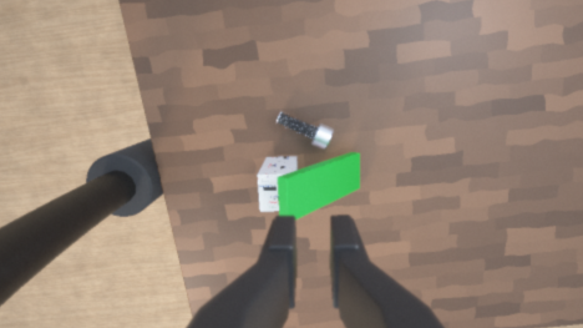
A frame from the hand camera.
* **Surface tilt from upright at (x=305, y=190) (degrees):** 38 degrees
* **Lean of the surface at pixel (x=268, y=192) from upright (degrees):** 90 degrees
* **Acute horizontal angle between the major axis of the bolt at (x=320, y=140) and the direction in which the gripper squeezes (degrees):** 25 degrees
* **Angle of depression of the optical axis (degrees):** 77 degrees
